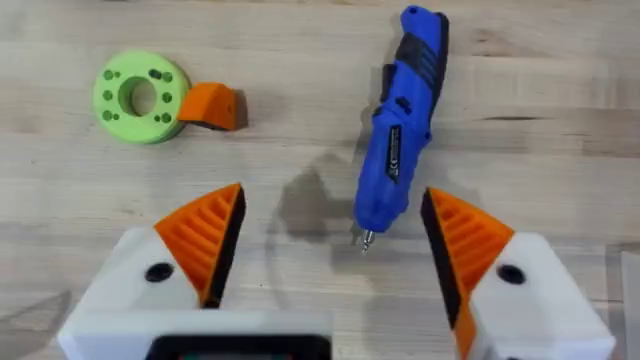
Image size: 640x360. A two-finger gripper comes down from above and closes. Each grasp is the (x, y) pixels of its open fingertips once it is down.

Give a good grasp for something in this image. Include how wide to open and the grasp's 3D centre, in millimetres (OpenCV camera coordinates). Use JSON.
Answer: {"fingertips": [[169, 99], [240, 110]], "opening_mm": 61, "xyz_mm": [-100, -58, 305]}

